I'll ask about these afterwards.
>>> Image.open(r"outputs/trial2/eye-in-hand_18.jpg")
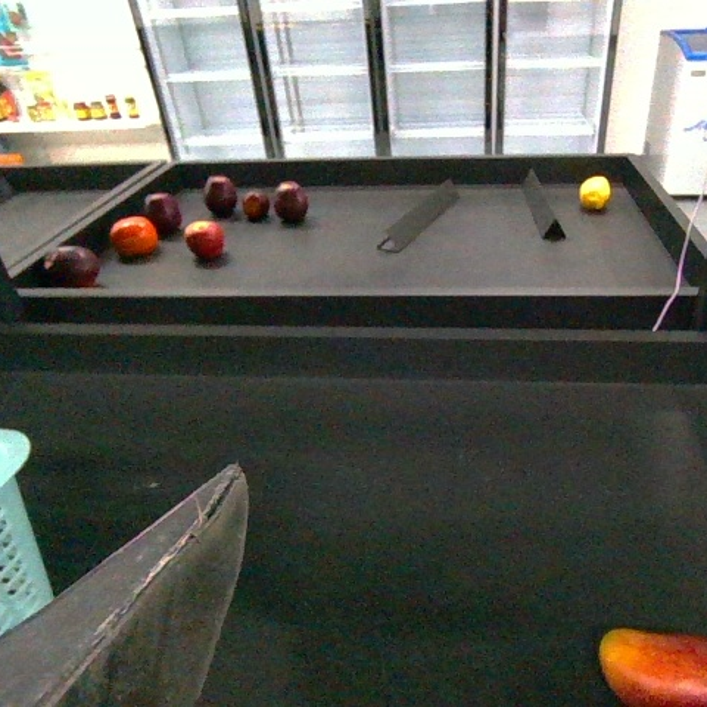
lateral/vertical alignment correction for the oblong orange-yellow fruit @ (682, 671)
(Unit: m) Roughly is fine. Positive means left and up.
-0.17, -0.34

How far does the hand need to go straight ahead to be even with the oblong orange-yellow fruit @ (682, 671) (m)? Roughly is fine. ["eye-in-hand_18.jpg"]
0.18

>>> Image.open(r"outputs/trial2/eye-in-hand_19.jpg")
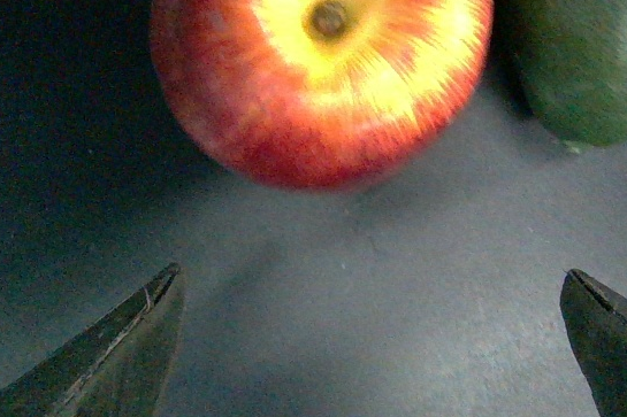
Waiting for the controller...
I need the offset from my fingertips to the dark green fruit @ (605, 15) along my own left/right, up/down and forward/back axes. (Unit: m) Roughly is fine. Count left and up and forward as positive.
-0.06, 0.05, 0.05

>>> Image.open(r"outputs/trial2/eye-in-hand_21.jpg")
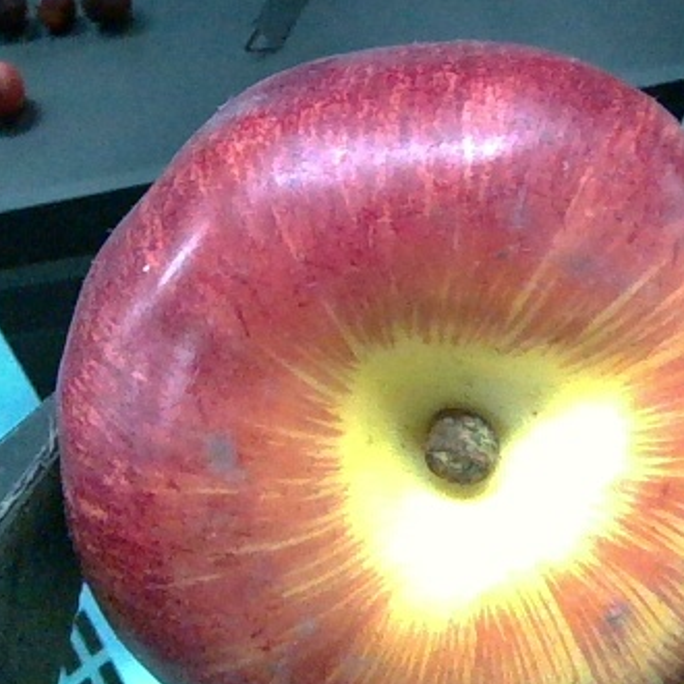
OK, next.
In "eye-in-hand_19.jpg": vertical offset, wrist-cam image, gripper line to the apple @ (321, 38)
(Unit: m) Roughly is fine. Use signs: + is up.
0.05

